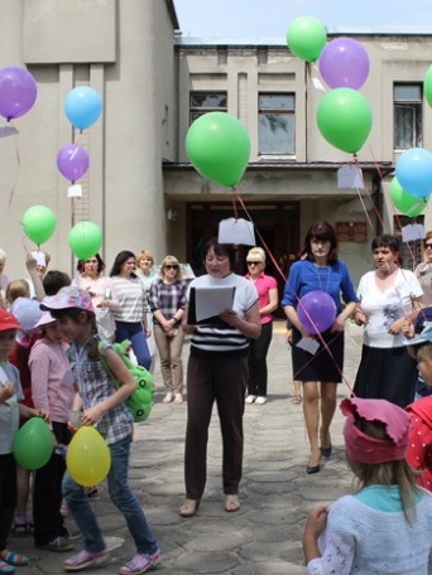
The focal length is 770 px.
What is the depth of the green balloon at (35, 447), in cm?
434.8
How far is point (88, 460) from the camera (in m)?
4.016
